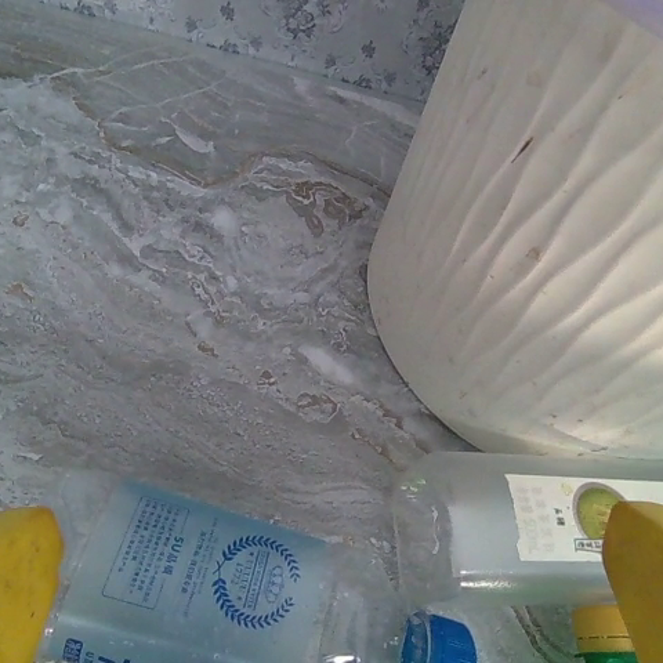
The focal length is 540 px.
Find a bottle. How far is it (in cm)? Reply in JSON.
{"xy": [495, 528], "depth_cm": 20.3}
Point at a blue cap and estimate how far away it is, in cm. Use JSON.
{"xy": [435, 638], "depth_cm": 19.2}
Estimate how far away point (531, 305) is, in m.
0.20
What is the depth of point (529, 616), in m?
0.25
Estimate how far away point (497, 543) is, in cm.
20.1
